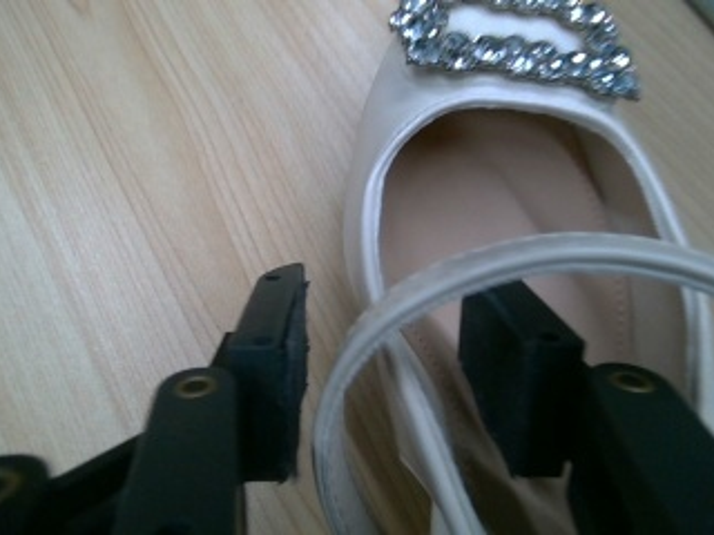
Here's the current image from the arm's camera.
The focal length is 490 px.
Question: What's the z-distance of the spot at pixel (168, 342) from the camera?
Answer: 0.130 metres

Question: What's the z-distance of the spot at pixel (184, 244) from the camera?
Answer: 0.137 metres

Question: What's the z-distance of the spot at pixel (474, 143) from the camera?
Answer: 0.150 metres

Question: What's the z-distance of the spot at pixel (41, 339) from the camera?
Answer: 0.128 metres

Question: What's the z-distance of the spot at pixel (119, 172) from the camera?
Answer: 0.142 metres

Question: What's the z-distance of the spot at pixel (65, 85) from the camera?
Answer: 0.148 metres

